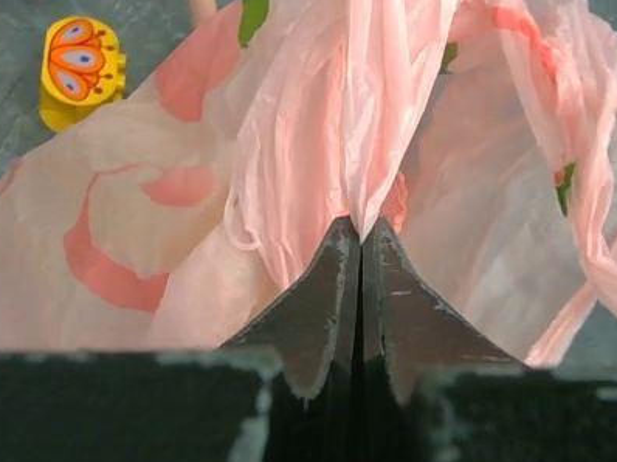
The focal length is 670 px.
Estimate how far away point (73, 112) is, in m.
0.357
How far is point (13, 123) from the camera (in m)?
0.367
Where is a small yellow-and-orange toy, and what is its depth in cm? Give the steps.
Location: (79, 65)
Edges: (41, 73), (124, 73)
Apparent size = 124 - 41 = 83 px
True size ≈ 4.2 cm
Depth = focal length · true size / apparent size = 670 · 4.2 / 83 = 33.9 cm
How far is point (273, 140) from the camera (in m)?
0.154
